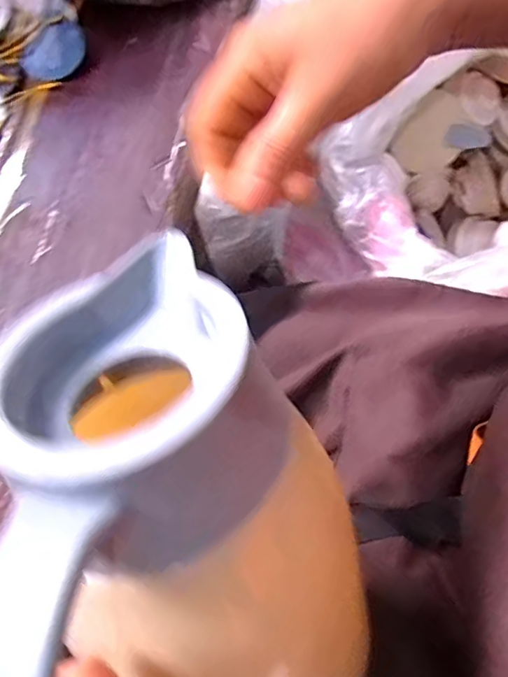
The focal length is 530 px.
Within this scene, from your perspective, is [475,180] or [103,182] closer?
[103,182]

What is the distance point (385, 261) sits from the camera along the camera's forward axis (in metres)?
0.502

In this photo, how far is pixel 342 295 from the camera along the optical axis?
18.50 inches

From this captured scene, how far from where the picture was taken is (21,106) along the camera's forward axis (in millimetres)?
396

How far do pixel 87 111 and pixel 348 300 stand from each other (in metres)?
0.259

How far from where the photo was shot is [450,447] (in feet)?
1.260

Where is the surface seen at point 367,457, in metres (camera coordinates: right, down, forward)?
(0.087, 0.092, 0.407)

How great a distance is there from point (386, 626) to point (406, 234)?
327 mm

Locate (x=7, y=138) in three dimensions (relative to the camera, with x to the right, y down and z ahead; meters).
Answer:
(-0.184, -0.149, 0.393)

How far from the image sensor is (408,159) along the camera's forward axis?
841 mm

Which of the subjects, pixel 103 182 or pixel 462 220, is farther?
pixel 462 220

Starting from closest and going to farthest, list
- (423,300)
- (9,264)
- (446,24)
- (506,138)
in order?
(446,24)
(9,264)
(423,300)
(506,138)

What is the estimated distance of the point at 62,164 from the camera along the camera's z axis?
0.389m

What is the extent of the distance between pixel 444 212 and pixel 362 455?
424mm

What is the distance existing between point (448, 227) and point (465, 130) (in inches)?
5.16

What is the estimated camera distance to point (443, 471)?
1.273ft

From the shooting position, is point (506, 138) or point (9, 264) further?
point (506, 138)

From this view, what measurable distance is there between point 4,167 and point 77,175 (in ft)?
0.180

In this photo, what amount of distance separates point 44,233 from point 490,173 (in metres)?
0.552

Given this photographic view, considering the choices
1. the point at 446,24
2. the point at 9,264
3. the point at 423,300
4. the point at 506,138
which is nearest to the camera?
the point at 446,24

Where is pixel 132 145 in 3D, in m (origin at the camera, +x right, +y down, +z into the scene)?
(-0.090, -0.143, 0.389)

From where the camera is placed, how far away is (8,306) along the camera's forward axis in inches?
14.42

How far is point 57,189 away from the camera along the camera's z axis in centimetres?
38.5
